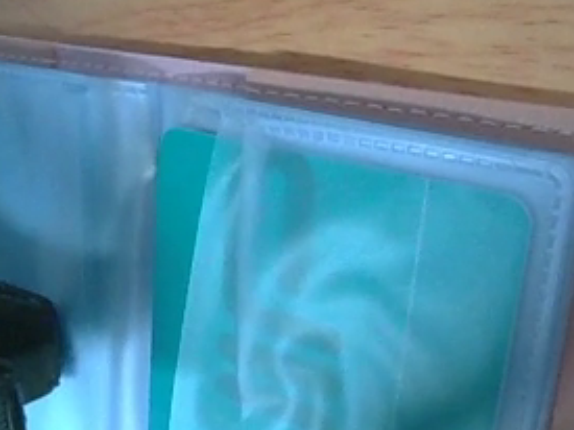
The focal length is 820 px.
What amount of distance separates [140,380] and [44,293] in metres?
0.03

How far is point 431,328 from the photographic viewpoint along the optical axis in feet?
0.31

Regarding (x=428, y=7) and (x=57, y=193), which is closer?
(x=428, y=7)

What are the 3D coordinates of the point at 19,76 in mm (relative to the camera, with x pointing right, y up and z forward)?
(-43, 22, 139)

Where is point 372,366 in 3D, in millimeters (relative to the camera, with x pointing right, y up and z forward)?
(11, -19, 100)

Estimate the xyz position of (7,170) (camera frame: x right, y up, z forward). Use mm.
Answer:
(-48, 7, 144)

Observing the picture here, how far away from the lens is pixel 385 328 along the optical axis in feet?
0.32

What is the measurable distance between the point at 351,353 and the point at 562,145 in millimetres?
35

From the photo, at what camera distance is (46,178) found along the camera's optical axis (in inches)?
5.47

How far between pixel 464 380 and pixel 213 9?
6.3 cm

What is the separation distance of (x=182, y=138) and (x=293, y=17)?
0.02 m

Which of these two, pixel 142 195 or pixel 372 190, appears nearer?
pixel 372 190

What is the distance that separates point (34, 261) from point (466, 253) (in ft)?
0.27

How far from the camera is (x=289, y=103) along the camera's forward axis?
10.9cm

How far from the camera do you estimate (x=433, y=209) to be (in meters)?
0.09

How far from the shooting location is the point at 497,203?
0.09 metres

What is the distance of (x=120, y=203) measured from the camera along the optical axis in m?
0.13

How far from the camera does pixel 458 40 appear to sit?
97 millimetres

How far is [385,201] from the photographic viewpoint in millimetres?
98

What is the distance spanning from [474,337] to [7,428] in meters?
0.06

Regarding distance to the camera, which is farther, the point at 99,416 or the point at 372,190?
the point at 99,416
